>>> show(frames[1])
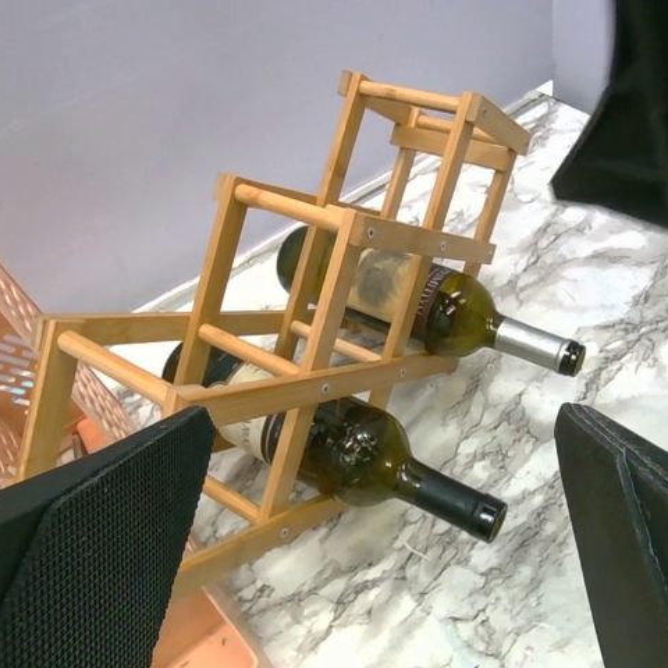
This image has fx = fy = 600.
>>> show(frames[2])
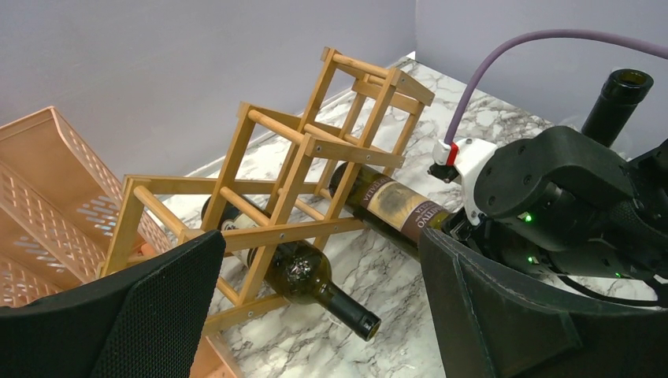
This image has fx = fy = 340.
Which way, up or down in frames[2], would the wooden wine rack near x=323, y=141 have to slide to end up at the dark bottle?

down

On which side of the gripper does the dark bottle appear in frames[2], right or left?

right

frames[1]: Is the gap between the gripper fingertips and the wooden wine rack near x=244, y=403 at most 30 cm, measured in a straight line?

yep

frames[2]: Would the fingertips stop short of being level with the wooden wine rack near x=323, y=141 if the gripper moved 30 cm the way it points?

nope

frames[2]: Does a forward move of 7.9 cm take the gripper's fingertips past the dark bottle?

nope

